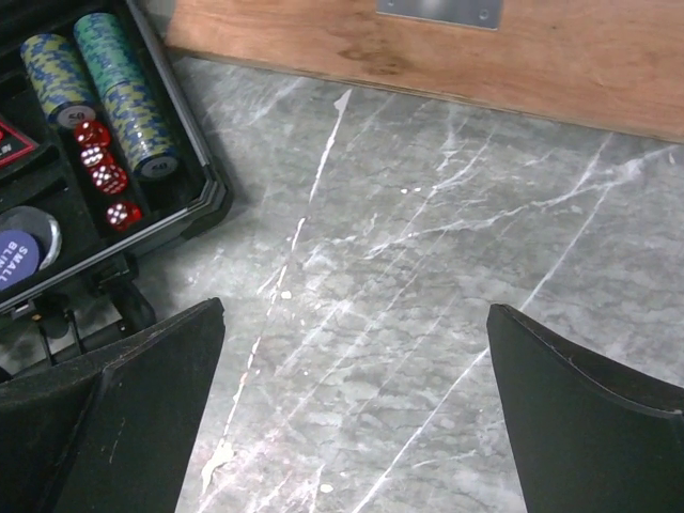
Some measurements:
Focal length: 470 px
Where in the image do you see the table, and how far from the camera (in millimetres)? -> (444, 246), 352mm
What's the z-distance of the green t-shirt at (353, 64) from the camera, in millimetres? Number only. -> no green t-shirt visible
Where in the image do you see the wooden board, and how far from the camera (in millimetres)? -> (444, 52), 366mm
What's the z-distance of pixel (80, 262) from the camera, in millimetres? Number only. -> 334
